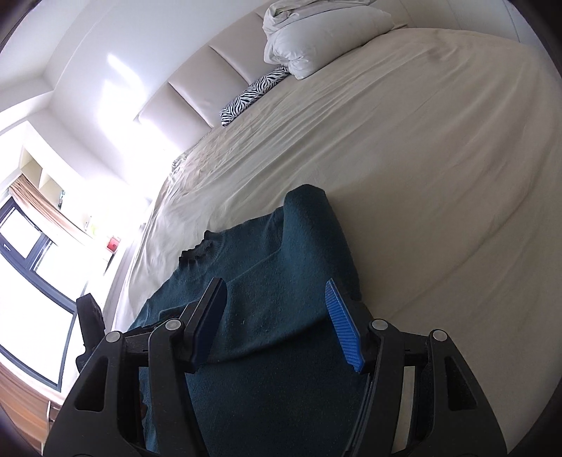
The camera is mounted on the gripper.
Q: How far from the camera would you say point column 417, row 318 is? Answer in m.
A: That's 0.142 metres.
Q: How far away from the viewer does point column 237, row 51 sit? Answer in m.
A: 1.204 metres from the camera.
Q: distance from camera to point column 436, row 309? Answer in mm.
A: The camera is 134 millimetres from point column 436, row 309.
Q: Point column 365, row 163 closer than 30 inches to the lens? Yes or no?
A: Yes
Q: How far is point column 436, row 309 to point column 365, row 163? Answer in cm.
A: Roughly 21.9 centimetres.
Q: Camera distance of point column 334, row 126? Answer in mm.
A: Point column 334, row 126 sits about 381 millimetres away.
